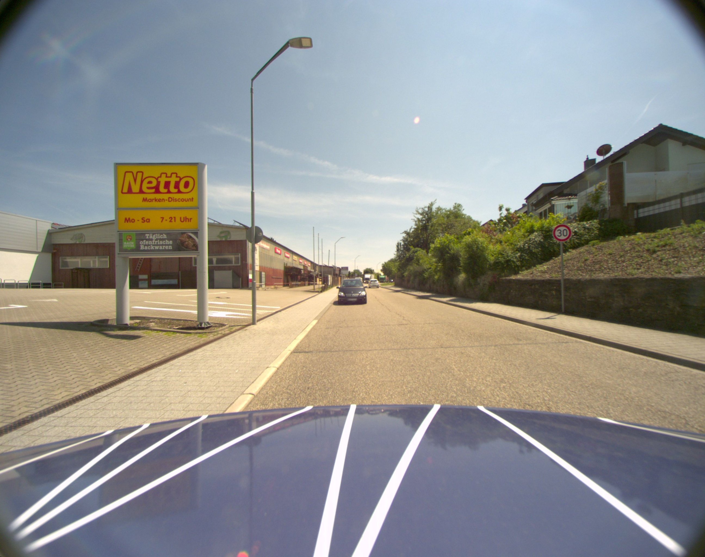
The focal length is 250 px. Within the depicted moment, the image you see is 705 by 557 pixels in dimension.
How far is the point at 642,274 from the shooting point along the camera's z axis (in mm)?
7067

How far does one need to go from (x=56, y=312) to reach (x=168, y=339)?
5729mm

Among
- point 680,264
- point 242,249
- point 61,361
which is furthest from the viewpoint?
point 242,249

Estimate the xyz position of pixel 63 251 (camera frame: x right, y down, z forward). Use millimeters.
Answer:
(-31031, -3123, 26464)

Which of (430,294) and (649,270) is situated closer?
(649,270)

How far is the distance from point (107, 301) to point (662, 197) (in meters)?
27.4

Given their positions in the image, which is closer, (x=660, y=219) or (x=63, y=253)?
(x=660, y=219)

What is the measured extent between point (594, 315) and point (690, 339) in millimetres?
2222

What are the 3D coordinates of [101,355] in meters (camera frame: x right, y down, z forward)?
(-5.10, 1.50, 5.00)

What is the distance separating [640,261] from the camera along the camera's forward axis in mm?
8021

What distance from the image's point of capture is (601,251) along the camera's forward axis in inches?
411

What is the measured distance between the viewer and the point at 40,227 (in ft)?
82.7

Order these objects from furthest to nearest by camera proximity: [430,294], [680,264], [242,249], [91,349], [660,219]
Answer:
[242,249]
[430,294]
[660,219]
[680,264]
[91,349]

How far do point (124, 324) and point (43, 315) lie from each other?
322 cm

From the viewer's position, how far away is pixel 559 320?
7998 millimetres

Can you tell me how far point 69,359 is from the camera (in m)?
4.66

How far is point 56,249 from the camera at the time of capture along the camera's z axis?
86.8ft

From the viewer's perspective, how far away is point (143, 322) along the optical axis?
777 centimetres

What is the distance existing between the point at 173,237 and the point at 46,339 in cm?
345

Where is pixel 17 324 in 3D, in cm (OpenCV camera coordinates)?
(-895, 114, 659)

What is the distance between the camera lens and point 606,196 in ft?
45.4

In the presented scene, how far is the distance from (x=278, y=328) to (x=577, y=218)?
1837cm

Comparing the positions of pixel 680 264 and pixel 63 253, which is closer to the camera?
pixel 680 264
